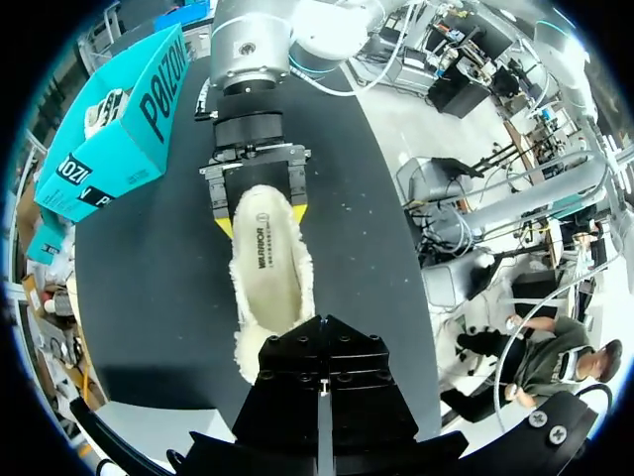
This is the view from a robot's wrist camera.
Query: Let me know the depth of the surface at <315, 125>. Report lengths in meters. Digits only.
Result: 0.343
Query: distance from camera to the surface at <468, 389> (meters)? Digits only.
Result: 1.104
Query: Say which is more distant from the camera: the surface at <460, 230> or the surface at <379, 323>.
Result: surface at <460, 230>
